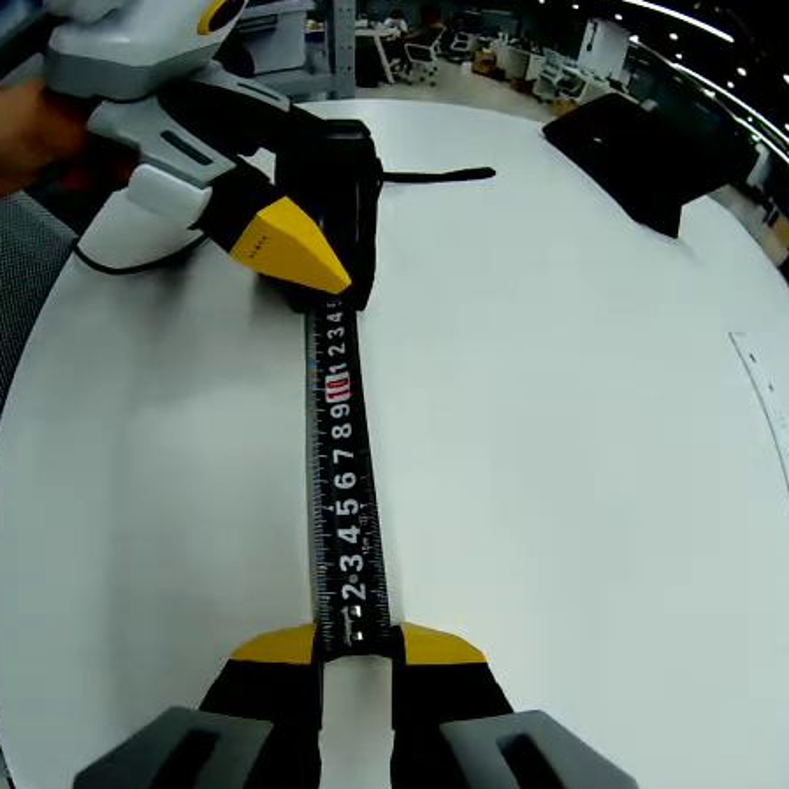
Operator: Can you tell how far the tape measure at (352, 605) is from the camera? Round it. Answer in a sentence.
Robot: The depth of the tape measure at (352, 605) is 11 centimetres.
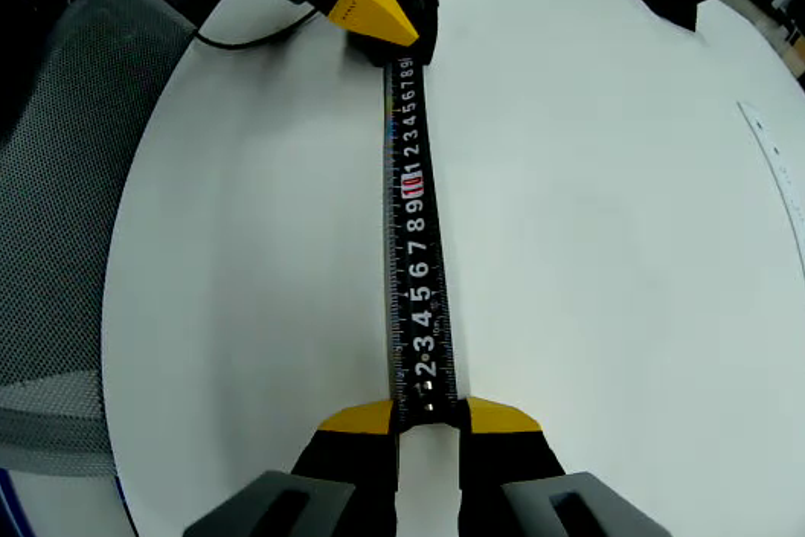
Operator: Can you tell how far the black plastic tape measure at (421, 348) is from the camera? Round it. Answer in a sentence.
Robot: The depth of the black plastic tape measure at (421, 348) is 12 centimetres.
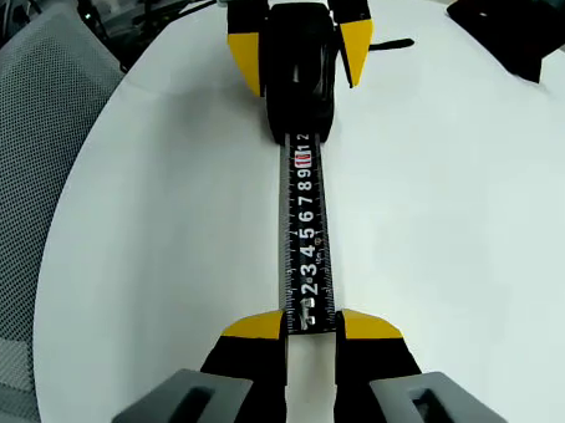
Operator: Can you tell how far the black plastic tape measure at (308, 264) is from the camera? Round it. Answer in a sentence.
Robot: The depth of the black plastic tape measure at (308, 264) is 13 centimetres.
